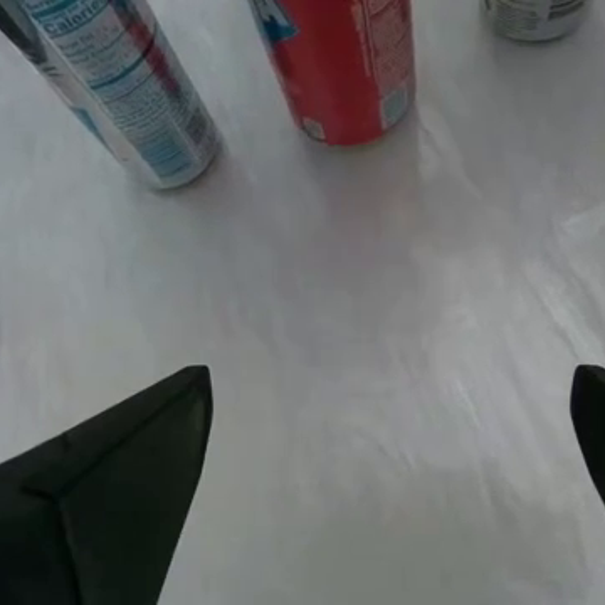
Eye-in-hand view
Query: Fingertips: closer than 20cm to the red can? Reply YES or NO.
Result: YES.
